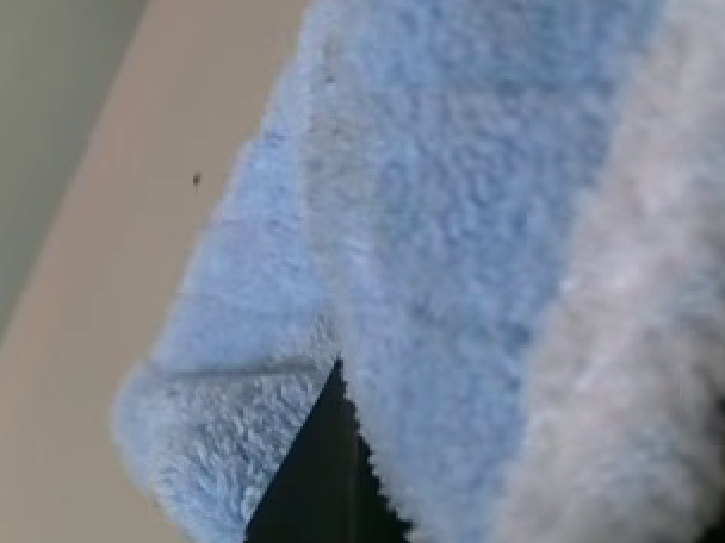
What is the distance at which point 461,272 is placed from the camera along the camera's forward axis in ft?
0.194

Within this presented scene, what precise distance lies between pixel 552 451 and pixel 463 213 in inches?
0.61

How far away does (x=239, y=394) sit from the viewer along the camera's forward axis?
0.104m

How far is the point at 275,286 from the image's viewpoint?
4.61 inches

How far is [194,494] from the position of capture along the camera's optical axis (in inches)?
3.78

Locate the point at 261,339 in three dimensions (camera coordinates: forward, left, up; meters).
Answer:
(0.115, 0.012, -0.008)

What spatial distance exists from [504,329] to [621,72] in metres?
0.017

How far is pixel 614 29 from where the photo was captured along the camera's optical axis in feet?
0.190

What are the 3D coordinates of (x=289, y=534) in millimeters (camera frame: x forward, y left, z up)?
(63, 5, -17)

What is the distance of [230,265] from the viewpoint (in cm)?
12.3

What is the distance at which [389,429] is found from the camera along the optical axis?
6.1cm

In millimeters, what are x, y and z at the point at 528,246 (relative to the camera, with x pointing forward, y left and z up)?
(58, -10, 2)

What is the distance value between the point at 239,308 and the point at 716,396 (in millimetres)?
75

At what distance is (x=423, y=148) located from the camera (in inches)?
2.40

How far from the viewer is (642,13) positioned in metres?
0.058
